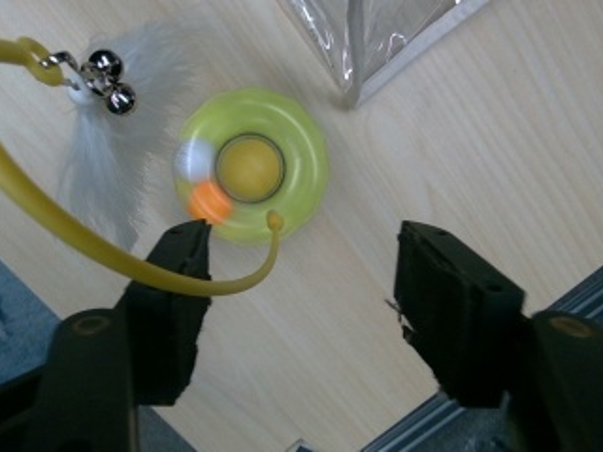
What's the distance to point (230, 355) from the camera position?
29.7 centimetres.
How far off is point (385, 394) from point (8, 375)?
29.4 centimetres.
So how far away from us is point (8, 375) in this picture?
29.8 centimetres.
